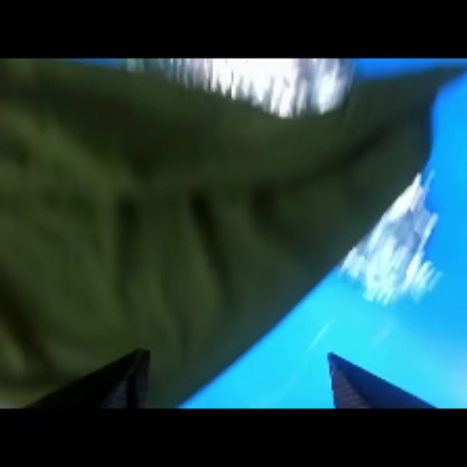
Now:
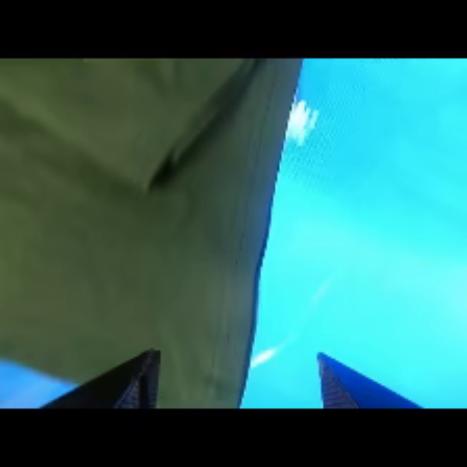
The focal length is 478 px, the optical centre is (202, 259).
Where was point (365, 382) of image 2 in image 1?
on the gripper
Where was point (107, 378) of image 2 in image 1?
on the gripper
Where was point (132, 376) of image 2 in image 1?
on the gripper
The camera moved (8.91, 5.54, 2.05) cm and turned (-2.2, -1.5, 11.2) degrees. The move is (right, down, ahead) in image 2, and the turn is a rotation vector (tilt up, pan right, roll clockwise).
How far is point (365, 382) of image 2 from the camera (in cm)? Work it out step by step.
Same point in image 1: it moves with the camera, so can't triangulate
Depth by eye: about 15.6 cm
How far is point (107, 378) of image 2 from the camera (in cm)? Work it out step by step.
Same point in image 1: it moves with the camera, so can't triangulate
Depth by eye: about 15.6 cm
